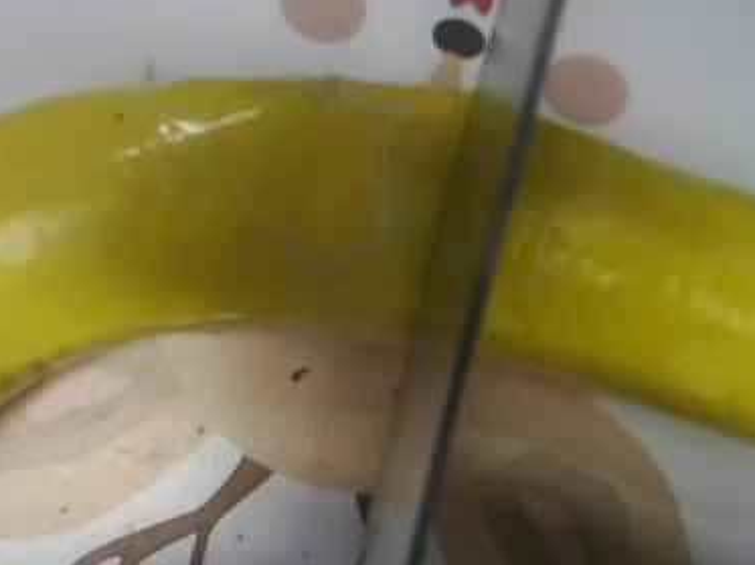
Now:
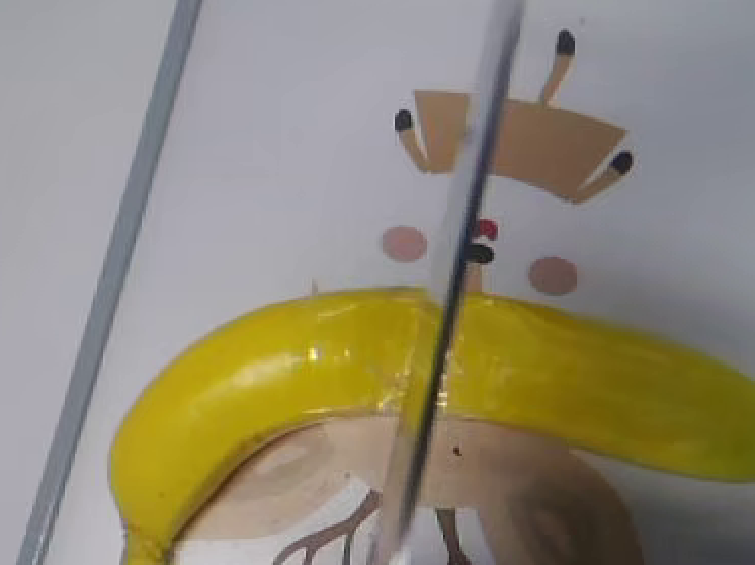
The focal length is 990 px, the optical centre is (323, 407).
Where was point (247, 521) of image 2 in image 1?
[10, 508]
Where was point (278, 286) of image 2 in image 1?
[75, 65]
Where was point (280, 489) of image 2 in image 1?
[74, 451]
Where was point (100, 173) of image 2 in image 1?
out of view
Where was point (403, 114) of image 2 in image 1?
out of view
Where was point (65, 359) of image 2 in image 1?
out of view
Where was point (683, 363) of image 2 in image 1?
out of view
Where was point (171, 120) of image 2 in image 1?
out of view
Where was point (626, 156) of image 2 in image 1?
out of view
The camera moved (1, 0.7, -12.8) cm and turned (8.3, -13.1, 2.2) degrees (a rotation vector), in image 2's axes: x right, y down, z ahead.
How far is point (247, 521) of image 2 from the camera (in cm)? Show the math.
Match in image 1: (10, 508)
Lens distortion: small
Without the rotation = (10, 508) rotated by (-8.3, 13.1, -2.2) degrees = (248, 656)
Disparity in y = 656 − 521 = 135 px
Pixels from centre = 656 − 407 = 249 px
Depth = (focal length × move down − pixels from centre × move ahead) / disparity = (990 × 0.7 − 249 × (-12.8)) / 135 = (693 − (-3187.2)) / 135 = 3880.2 / 135 = 28.7 cm
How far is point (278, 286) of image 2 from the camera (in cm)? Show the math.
Match in image 1: (75, 65)
Lens distortion: small
Without the rotation = (75, 65) rotated by (-8.3, 13.1, -2.2) degrees = (302, 232)
Disparity in y = 232 − 286 = -54 px
Pixels from centre = 232 − 407 = -175 px
Depth = (focal length × move down − pixels from centre × move ahead) / disparity = (990 × 0.7 − (-175) × (-12.8)) / (-54) = (693 − 2240) / (-54) = -1547 / (-54) = 28.6 cm
